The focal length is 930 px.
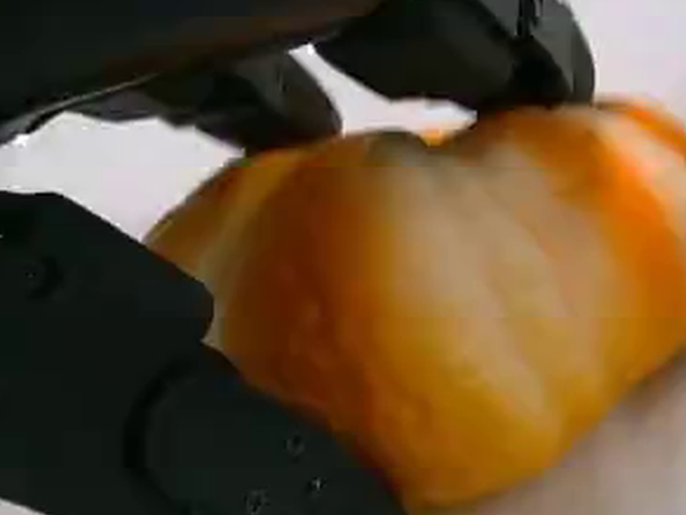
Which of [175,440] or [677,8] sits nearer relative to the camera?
[175,440]

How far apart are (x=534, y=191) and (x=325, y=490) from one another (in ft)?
0.175

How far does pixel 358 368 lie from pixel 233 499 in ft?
0.091

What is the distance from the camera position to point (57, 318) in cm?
9.0

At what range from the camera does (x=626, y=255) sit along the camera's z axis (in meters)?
0.138

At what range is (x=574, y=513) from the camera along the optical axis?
13.8 cm

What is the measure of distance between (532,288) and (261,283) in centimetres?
3.8

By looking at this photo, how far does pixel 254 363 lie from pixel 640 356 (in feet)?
0.196

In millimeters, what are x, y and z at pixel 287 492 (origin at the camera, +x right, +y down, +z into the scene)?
(-6, 27, 108)

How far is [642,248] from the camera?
0.455 feet

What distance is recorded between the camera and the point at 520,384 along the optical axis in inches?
5.07

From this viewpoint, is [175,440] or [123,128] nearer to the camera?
[175,440]

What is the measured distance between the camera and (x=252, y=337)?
13.0cm

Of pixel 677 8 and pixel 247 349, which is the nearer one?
pixel 247 349

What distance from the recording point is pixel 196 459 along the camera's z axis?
0.322 ft

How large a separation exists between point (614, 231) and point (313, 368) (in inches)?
1.98

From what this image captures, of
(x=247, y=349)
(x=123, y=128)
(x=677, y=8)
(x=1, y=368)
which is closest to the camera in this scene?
(x=1, y=368)

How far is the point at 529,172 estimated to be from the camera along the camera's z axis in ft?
0.445

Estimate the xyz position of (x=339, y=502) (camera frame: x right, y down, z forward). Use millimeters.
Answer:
(0, 30, 114)

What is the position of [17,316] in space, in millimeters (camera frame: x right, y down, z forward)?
(-29, 5, 87)

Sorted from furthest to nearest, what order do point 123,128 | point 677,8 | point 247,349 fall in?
1. point 123,128
2. point 677,8
3. point 247,349

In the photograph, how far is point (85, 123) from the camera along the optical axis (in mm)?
307
